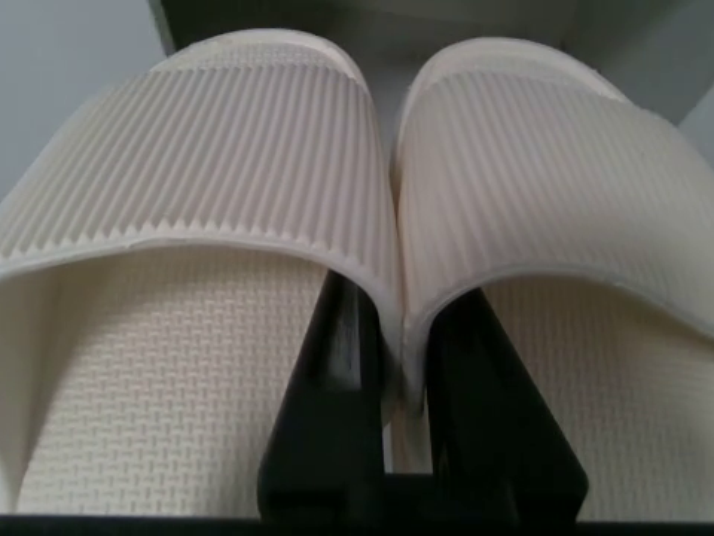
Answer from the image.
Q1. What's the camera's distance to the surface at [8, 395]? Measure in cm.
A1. The camera is 11.7 cm from the surface at [8, 395].

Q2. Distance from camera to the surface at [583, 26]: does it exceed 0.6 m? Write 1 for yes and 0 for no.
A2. 0

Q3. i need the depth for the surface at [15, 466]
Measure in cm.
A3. About 11.0 cm.

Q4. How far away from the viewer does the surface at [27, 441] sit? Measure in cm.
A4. Roughly 11.7 cm.

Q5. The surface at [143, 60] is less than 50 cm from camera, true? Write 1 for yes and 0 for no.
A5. 1

